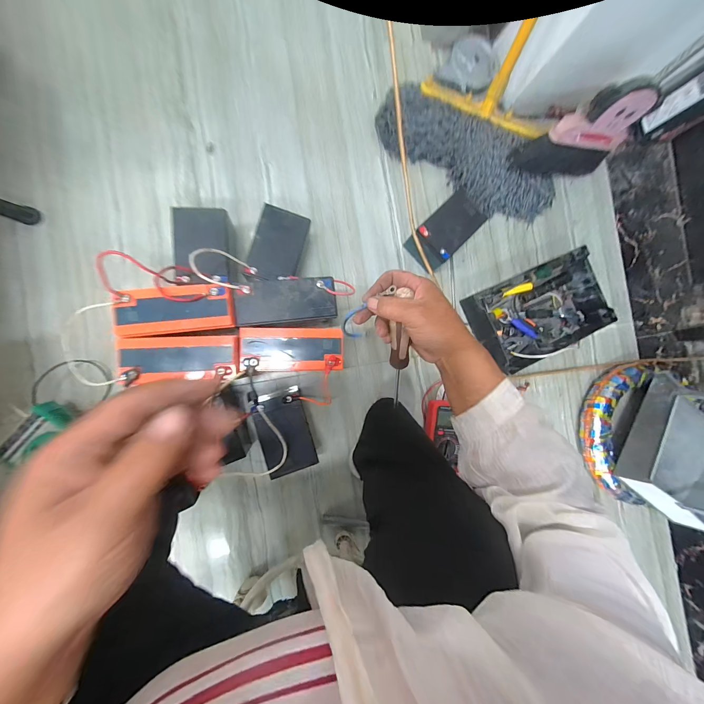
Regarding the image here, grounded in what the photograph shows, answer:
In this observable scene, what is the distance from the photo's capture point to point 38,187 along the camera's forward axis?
0.664 m

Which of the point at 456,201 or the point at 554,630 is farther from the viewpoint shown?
the point at 456,201

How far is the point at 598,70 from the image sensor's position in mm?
765

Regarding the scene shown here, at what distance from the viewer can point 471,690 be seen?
0.559ft

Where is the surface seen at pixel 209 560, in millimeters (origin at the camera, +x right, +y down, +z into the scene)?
(-314, 459, 668)

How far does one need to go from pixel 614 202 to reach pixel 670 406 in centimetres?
60.3

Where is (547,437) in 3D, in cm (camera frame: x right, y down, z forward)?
(19.0, 8.3, 29.4)

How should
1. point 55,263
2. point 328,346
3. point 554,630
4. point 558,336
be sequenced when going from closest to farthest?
point 554,630
point 328,346
point 55,263
point 558,336

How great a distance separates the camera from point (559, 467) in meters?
0.286

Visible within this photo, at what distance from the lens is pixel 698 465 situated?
0.804 m

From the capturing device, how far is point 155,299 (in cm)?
51.9

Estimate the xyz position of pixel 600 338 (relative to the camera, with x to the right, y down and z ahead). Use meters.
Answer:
(0.697, -0.038, 0.851)

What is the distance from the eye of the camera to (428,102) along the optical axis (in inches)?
30.09

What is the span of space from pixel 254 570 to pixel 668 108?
1.600 m

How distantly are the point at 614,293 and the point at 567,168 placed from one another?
37.5cm

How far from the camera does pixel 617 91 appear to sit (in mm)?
626

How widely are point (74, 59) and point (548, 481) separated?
3.822ft

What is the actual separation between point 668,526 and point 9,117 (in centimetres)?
193.3

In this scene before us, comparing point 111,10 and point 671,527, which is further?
point 671,527

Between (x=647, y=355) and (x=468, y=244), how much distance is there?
64.2 centimetres

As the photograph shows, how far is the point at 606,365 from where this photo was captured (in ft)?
2.772

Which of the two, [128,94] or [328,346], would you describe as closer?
[328,346]

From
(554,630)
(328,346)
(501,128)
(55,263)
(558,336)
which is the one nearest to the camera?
(554,630)
